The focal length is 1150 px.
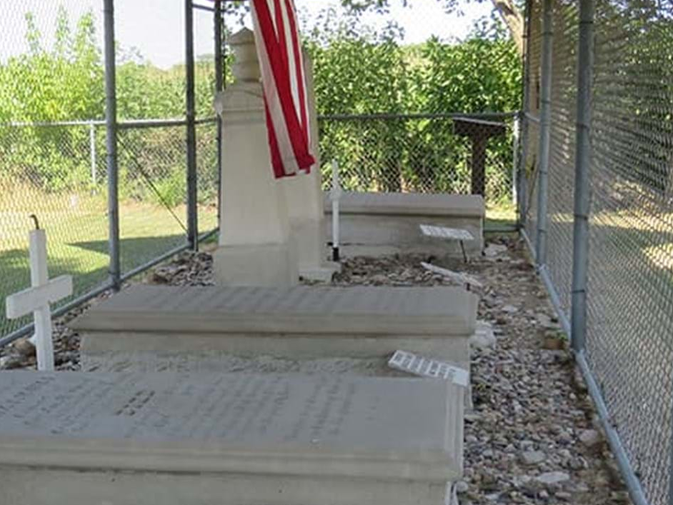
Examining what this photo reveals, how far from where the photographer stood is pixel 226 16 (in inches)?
543

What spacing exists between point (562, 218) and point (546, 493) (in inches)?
174

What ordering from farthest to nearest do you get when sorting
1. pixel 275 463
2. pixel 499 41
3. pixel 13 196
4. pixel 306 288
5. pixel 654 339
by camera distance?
pixel 499 41, pixel 13 196, pixel 306 288, pixel 654 339, pixel 275 463

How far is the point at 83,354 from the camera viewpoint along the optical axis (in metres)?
5.96

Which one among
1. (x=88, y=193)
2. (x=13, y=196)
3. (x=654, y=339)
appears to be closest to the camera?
(x=654, y=339)

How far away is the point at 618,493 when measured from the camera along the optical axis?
4643 mm

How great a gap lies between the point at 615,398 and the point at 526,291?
13.1 ft

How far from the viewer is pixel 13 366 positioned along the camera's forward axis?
6.84m

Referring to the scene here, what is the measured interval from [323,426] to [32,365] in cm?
355

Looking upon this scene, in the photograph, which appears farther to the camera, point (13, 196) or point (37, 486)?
point (13, 196)

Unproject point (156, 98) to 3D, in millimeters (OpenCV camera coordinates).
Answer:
(-2421, -2065, 15454)

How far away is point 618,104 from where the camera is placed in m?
5.65

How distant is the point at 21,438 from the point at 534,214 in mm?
9056

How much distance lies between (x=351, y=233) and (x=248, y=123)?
359 centimetres

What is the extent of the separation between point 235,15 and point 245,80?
616 centimetres

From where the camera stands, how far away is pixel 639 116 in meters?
4.91

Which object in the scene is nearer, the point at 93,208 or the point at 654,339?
the point at 654,339

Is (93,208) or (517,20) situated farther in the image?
(517,20)

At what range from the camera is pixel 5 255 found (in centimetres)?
1164

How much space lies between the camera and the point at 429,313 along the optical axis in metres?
5.87

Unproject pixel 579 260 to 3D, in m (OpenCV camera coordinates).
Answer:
(1.34, 0.05, 6.57)

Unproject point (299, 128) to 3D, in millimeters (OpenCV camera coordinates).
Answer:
(-230, -754, 7105)

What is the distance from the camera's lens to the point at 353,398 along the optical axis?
424cm
